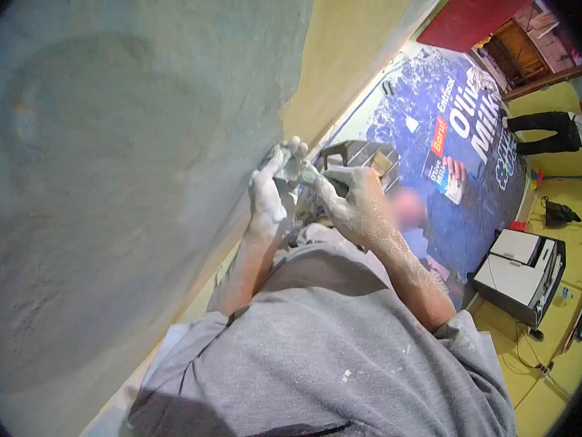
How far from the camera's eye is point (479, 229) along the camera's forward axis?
4.734 feet

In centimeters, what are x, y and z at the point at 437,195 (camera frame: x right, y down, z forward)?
(109.0, -17.4, 140.1)

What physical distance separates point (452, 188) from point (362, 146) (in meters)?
1.089

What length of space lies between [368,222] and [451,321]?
19.2 cm

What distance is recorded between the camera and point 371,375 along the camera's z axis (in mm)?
147

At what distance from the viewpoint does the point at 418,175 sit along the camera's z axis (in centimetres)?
138.5

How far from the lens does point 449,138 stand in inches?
54.45

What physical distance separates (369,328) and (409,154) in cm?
149.9

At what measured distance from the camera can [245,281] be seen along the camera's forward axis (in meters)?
0.343

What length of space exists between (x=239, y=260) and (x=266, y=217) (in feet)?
0.273

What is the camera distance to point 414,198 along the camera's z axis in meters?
1.408

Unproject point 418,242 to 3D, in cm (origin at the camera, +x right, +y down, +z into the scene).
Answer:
(88.6, 16.0, 135.7)

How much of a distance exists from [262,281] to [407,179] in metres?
1.395

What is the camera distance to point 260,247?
335 millimetres

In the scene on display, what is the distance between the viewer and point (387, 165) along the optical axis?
90.8cm

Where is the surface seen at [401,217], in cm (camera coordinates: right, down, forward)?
(76.1, -0.6, 140.6)

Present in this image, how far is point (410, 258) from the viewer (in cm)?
23.0

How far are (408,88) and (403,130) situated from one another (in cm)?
38.9
